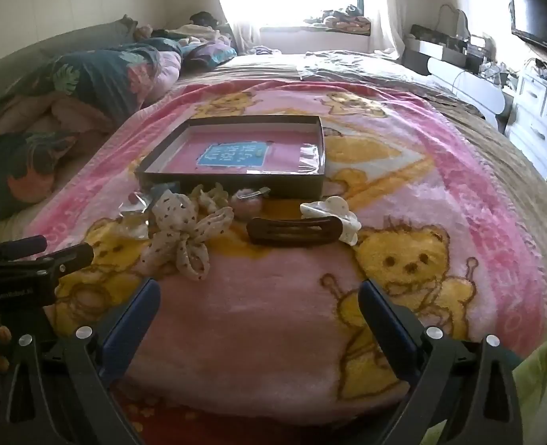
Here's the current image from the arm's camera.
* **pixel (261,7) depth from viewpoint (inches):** 80.3
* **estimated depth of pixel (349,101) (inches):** 25.1
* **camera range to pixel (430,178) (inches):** 14.4
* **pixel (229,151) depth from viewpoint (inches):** 17.1
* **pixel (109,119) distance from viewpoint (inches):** 21.4
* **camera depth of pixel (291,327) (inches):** 8.4
